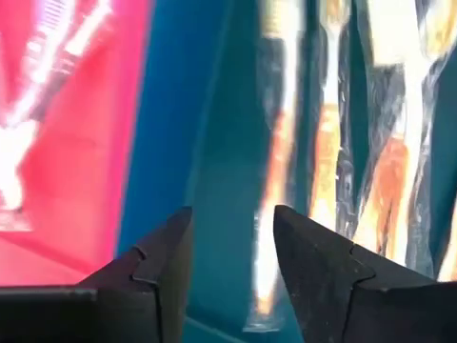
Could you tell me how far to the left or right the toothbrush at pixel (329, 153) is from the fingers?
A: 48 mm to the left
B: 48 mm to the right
B
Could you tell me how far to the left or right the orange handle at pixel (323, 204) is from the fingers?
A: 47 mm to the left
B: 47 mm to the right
B
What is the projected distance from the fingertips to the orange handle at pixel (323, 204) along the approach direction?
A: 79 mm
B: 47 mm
B
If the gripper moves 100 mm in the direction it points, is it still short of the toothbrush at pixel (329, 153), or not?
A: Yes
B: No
B
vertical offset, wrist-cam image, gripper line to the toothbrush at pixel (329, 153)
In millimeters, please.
9 mm up
